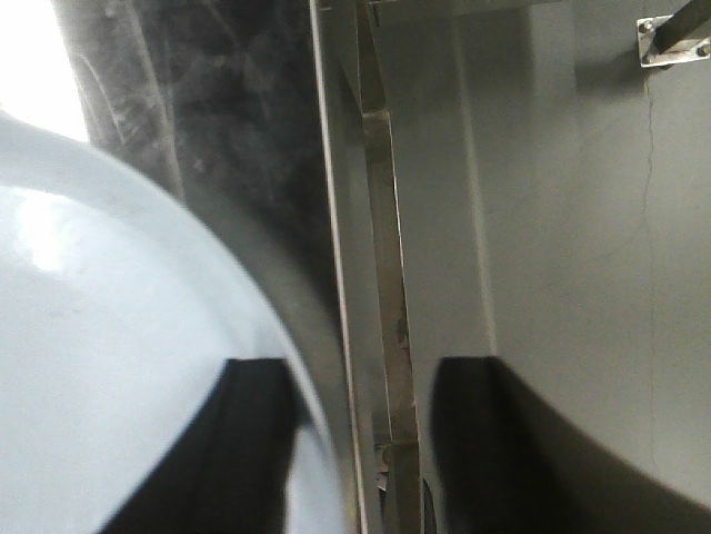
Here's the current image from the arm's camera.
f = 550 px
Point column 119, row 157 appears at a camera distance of fourteen centimetres.
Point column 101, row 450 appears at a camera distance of fourteen centimetres.
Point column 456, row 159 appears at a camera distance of ninety-two centimetres.
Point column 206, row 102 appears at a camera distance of thirteen centimetres.
